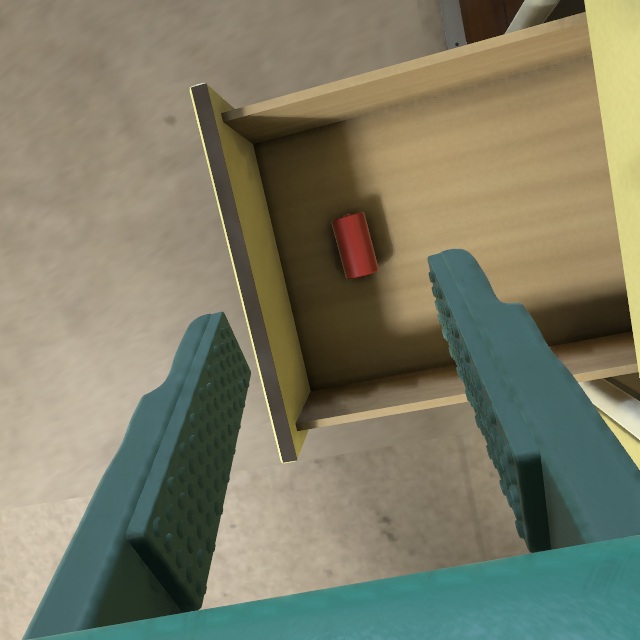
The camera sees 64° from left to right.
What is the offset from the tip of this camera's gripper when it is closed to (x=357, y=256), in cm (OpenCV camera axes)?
(3.2, -5.5, 33.0)

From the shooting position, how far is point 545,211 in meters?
0.480

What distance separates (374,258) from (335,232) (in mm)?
45

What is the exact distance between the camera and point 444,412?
0.910 meters

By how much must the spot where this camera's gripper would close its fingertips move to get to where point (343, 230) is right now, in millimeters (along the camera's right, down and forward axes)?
(18, -79, 329)

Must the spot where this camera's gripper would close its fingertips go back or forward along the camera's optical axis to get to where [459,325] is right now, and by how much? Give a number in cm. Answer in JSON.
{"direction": "back", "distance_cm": 4.7}

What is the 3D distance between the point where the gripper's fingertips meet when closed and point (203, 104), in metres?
0.302

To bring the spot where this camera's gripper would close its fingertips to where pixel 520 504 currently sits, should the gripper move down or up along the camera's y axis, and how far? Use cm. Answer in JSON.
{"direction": "down", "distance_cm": 3.2}

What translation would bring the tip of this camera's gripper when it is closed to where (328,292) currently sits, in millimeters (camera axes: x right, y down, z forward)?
(5, -23, 371)

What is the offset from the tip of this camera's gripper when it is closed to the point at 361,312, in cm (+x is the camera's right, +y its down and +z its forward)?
(3.9, -0.3, 37.0)

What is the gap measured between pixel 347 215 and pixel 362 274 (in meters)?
0.057

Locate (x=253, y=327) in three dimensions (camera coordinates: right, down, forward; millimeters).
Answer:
(-54, 6, 409)

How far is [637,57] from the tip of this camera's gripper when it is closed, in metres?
0.266

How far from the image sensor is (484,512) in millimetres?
930

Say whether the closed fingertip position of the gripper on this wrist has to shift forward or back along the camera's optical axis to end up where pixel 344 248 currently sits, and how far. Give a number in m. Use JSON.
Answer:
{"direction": "forward", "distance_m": 0.333}

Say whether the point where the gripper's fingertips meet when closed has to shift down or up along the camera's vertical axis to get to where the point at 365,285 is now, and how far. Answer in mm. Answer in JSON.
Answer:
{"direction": "up", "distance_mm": 30}

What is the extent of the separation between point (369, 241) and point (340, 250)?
29 mm

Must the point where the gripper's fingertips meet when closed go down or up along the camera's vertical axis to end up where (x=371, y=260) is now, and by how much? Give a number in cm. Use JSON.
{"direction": "up", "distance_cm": 5.1}

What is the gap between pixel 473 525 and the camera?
3.073 ft

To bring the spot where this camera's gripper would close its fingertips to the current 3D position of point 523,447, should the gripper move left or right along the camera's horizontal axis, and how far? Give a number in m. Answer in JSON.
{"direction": "right", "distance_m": 0.024}
